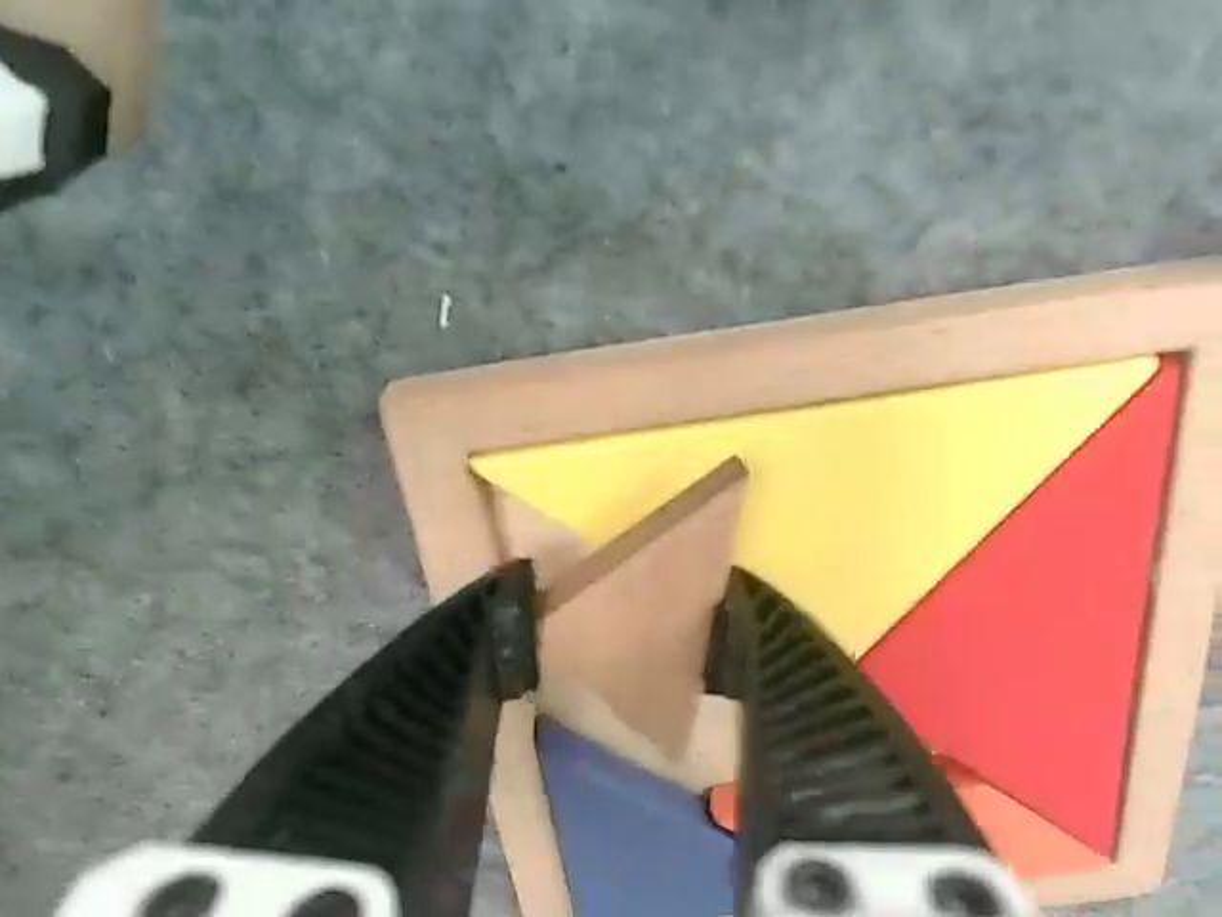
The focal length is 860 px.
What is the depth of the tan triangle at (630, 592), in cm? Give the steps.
Physical size ≈ 2.4 cm
Edges: (559, 577), (714, 610)
Size in pixels = √((714 - 559)² + (610 - 577)²) = 158 px
Depth = focal length · physical size / size in pixels = 860 · 2.4 / 158 = 13.1 cm
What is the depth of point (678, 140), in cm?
11.9
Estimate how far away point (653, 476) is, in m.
0.128
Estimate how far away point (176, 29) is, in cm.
10.9
